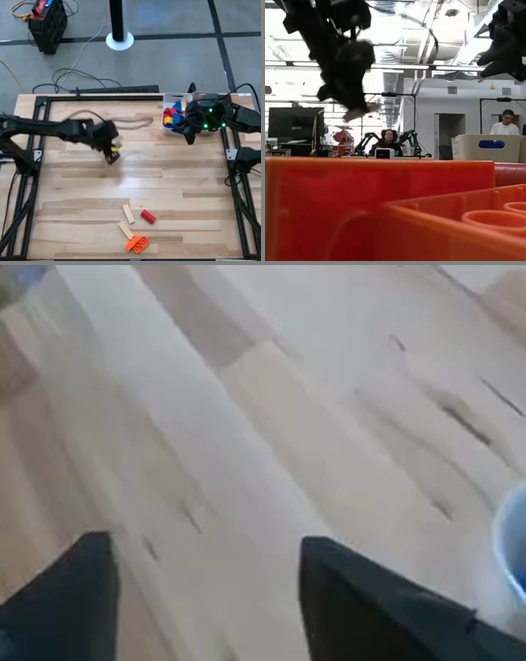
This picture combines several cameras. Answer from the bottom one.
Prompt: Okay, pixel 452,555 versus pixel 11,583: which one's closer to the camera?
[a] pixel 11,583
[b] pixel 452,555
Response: b

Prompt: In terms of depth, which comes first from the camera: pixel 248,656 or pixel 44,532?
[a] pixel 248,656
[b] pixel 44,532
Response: a

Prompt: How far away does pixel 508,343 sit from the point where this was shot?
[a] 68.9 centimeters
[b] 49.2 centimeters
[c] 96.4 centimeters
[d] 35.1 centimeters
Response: d

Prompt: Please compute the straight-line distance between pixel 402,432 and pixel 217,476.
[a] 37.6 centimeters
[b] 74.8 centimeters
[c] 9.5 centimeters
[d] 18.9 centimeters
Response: c

